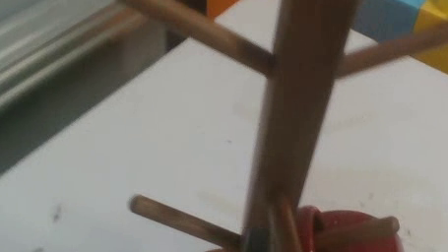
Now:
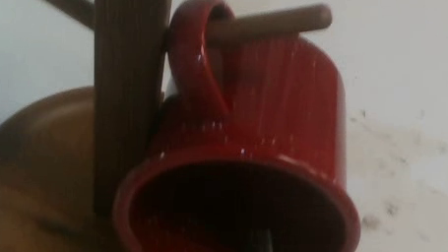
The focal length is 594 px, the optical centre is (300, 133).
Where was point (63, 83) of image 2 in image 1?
[174, 251]
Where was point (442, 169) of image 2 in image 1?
out of view
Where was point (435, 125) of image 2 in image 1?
out of view
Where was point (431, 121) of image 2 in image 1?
out of view
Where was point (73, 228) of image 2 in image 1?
out of view
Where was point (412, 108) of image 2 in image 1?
out of view
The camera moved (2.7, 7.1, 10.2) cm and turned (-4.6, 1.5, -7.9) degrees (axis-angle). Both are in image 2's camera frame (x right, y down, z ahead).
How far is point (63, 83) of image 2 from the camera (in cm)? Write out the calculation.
Match in image 1: (174, 251)
Lens distortion: small
Corrected for the turn = (174, 251) rotated by (4.6, -1.5, 7.9) degrees = (148, 184)
Shift in y = 184 − 83 = 101 px
Pixels from centre = 184 − 133 = 51 px
Depth = (focal length × move down − pixels from centre × move ahead) ÷ shift = (594 × 7.1 − 51 × 10.2) ÷ 101 = (4217.4 − 520.2) ÷ 101 = 3697.2 ÷ 101 = 36.6 cm
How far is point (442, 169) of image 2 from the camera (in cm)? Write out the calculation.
Match in image 1: out of view, so can't triangulate
Depth ≈ 41.4 cm
